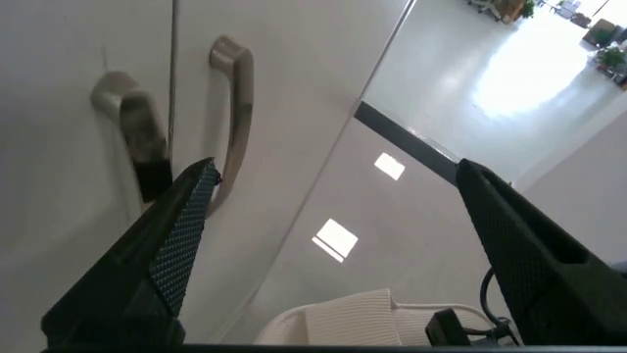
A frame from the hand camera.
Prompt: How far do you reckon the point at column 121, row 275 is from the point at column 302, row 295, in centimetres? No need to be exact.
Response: 91 cm

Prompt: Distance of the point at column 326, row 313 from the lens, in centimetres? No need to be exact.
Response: 27 cm

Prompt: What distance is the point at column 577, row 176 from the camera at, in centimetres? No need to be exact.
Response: 107 cm

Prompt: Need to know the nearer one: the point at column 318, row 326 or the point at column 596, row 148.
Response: the point at column 318, row 326

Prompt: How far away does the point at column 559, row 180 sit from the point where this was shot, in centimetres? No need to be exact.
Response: 111 cm

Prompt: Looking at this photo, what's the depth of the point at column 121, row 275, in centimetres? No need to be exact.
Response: 7 cm

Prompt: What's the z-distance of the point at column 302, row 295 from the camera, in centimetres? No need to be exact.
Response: 93 cm

